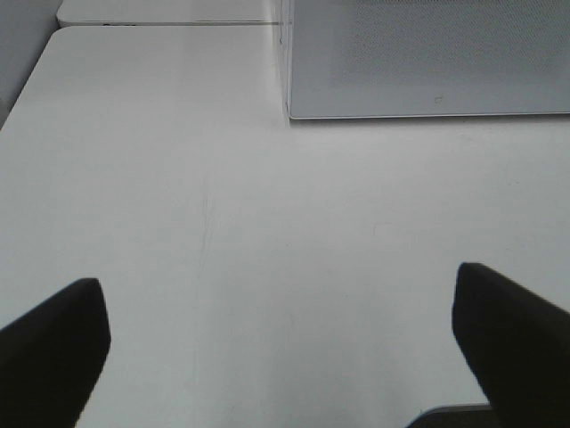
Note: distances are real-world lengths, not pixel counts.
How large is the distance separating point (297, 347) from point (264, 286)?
0.062 m

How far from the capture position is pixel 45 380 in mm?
92

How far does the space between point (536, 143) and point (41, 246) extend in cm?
54.4

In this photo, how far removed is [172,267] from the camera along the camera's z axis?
1.331 ft

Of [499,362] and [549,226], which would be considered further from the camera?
[549,226]

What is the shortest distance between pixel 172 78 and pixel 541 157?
46.7 centimetres

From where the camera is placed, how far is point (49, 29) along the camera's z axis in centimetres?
67.6

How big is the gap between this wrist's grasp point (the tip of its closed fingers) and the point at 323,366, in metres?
0.252

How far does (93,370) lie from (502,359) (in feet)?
0.322

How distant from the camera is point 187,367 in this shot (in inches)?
13.67

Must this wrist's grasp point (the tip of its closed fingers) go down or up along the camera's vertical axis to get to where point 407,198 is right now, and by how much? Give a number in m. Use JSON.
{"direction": "up", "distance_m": 0.028}

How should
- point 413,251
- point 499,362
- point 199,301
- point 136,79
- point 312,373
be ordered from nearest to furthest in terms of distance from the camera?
point 499,362 < point 312,373 < point 199,301 < point 413,251 < point 136,79

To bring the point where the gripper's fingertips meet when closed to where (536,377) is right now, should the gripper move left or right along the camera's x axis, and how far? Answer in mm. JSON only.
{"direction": "right", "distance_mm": 50}

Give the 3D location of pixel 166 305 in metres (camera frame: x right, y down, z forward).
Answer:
(-0.101, 0.096, 0.382)

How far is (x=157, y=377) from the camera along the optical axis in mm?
342

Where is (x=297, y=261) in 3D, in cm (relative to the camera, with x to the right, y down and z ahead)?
(1.4, 6.3, 41.1)

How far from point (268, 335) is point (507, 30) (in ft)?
1.256

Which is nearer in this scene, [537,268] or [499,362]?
[499,362]

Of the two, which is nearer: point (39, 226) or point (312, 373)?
point (312, 373)

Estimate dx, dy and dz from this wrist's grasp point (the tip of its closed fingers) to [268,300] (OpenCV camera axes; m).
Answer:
(-0.013, 0.061, 0.264)

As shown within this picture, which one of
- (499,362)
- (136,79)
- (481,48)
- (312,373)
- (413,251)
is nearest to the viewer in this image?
(499,362)

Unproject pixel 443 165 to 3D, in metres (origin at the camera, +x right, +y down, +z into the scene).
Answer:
(0.178, -0.033, 0.493)

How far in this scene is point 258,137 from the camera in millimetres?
523

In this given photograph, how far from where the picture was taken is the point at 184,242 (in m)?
0.425

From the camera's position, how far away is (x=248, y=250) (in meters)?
0.419

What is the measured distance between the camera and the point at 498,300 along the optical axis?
0.327ft

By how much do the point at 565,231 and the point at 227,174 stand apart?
1.135ft
